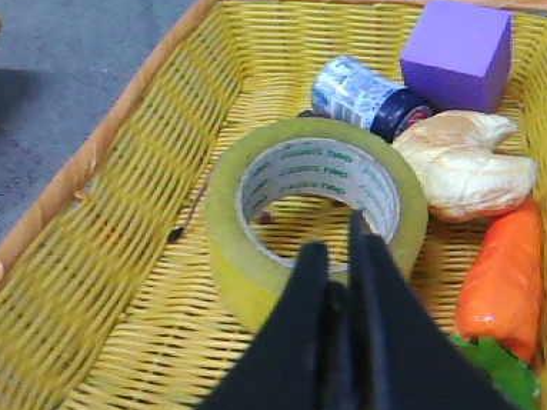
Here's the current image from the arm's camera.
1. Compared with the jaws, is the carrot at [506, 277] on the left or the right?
right
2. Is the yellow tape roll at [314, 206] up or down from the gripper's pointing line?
down
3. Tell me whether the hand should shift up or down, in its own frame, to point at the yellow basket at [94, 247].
down
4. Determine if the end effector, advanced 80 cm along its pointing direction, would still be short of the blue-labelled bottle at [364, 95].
Nope
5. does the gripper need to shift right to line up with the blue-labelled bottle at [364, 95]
Yep
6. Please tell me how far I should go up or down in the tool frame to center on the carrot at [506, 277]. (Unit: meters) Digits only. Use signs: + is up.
-0.121
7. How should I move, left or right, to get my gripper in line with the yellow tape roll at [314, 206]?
left
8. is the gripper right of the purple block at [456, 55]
Nope
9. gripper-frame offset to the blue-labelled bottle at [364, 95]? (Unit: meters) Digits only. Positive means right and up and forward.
0.017, -0.090, 0.347
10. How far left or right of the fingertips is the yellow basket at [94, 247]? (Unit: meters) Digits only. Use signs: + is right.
-0.130
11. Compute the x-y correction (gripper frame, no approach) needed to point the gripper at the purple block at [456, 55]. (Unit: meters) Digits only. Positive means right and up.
0.079, -0.065
